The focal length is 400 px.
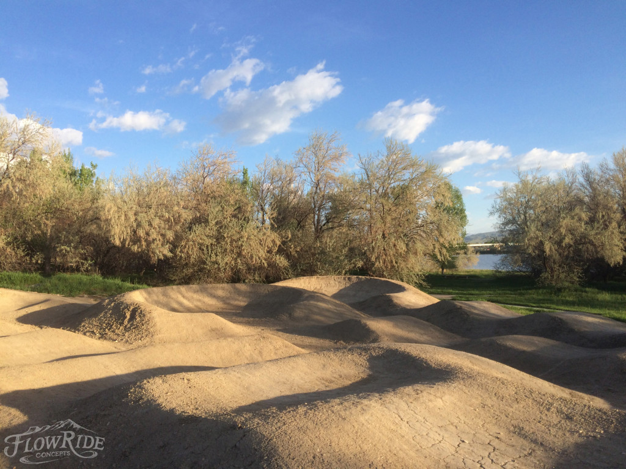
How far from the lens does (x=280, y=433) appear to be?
369cm

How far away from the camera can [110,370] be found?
22.5 feet

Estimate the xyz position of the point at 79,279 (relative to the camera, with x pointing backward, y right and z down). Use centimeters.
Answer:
(-1911, -1113, 217)

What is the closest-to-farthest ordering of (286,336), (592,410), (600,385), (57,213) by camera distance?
(592,410)
(600,385)
(286,336)
(57,213)

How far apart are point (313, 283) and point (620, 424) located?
1775cm

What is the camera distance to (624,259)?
30.6 m

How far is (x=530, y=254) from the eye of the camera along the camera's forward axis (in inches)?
1184

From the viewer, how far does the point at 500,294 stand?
1044 inches

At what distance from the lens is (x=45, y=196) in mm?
21516

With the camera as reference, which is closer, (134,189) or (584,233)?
(134,189)

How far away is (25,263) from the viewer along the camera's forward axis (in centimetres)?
2211

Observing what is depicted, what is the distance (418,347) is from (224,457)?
5.70 m

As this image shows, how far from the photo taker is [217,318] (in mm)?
11266

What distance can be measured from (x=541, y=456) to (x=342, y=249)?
870 inches

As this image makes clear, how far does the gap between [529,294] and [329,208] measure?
14.5 meters

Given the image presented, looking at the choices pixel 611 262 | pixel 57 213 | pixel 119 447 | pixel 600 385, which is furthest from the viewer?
pixel 611 262

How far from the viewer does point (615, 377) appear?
307 inches

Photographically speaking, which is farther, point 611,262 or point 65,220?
point 611,262

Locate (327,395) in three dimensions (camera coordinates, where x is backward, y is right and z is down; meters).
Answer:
(-5.54, 0.20, 2.23)

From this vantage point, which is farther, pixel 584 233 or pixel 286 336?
pixel 584 233

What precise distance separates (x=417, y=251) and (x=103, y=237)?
1911cm

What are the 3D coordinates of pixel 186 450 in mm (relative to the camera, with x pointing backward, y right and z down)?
(-3713, -1171, 2010)

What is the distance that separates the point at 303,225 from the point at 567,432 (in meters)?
23.0
